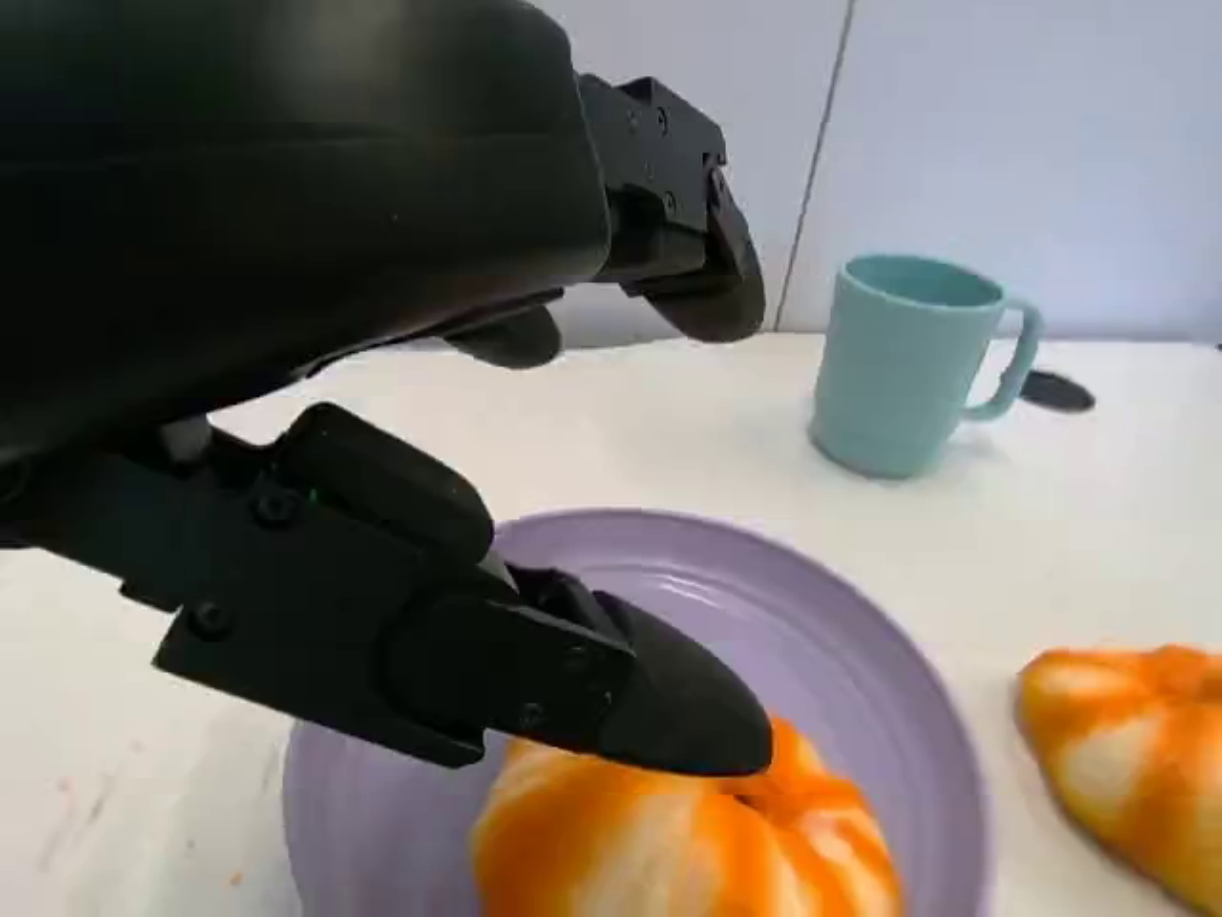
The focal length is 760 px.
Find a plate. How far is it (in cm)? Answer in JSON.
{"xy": [379, 822], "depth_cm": 21.3}
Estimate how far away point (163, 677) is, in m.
0.26
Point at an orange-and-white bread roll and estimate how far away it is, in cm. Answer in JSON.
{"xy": [1121, 726], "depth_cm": 23.3}
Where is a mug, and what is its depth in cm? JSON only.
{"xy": [913, 319], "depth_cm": 35.5}
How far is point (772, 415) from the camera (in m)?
0.45
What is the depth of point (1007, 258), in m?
0.56
